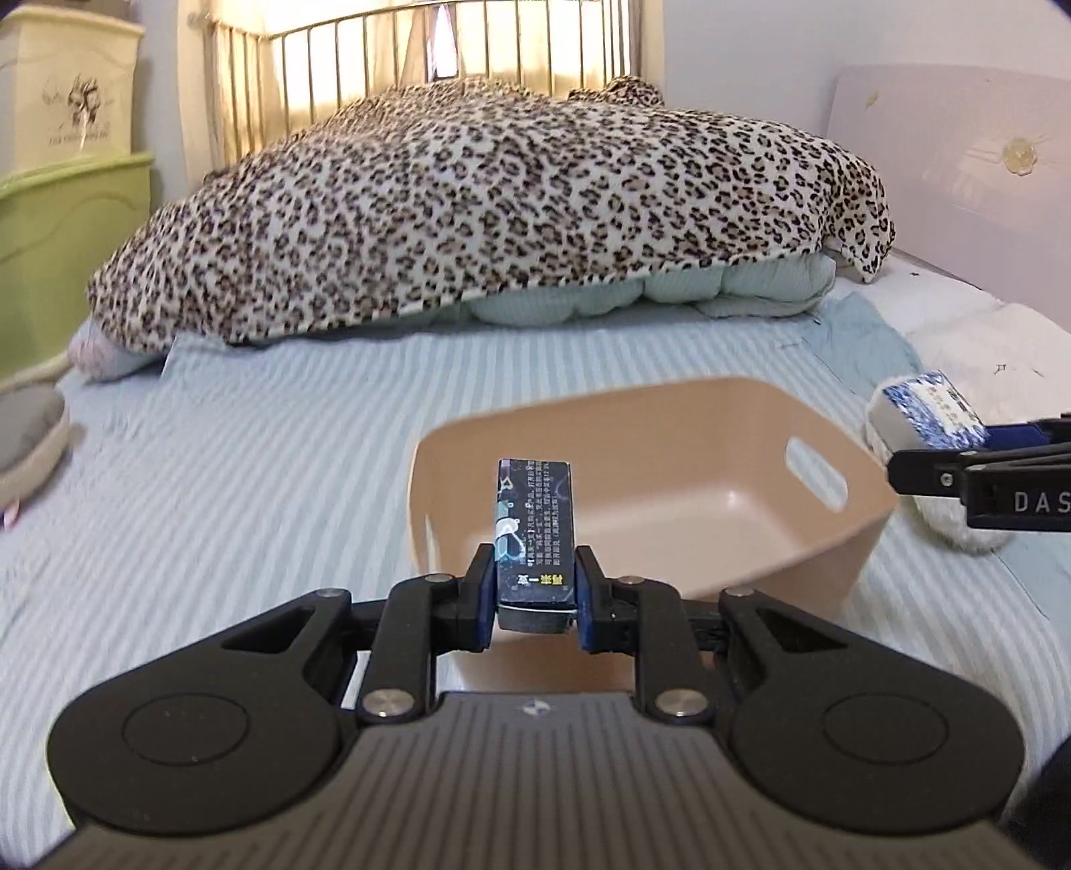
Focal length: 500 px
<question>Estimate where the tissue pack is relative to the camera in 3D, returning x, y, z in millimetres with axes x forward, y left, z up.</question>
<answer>(168, -170, 10)</answer>
